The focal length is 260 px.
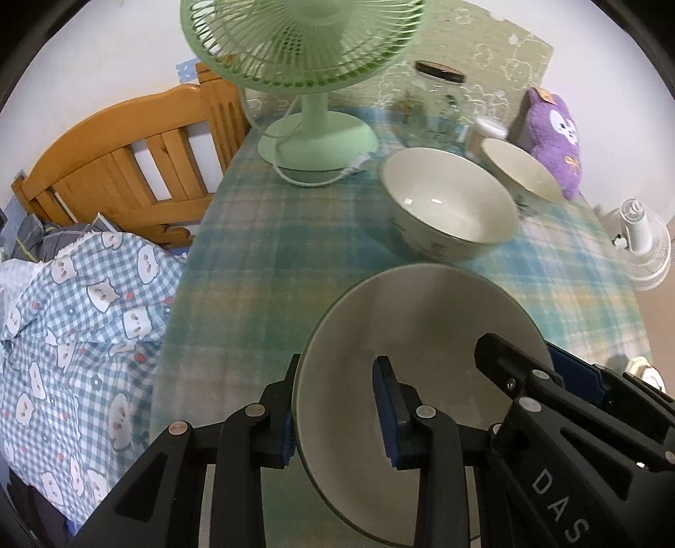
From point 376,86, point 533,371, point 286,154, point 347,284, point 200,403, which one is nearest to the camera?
point 533,371

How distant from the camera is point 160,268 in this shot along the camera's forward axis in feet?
1.597

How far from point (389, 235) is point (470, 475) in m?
0.214

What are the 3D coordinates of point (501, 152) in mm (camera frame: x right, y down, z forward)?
(217, -192, 263)

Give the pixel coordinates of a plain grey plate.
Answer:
(422, 329)

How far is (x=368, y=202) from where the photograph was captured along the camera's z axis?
0.885ft

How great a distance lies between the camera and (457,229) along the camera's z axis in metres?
0.231

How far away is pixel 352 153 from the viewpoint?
0.294 metres

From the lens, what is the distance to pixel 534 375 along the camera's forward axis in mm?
65

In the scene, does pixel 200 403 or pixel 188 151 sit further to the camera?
pixel 188 151

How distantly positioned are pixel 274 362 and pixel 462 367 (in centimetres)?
12.9

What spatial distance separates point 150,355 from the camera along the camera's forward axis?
1.207 feet

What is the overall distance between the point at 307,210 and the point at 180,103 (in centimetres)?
36.2

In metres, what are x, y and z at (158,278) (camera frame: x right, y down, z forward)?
(-0.416, -0.037, 0.487)

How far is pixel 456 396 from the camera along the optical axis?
12.9 centimetres

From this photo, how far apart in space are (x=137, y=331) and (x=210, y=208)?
33.3 cm

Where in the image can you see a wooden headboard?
(127,160)

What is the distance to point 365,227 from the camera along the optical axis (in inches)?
9.87

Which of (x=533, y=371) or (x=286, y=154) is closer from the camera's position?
(x=533, y=371)
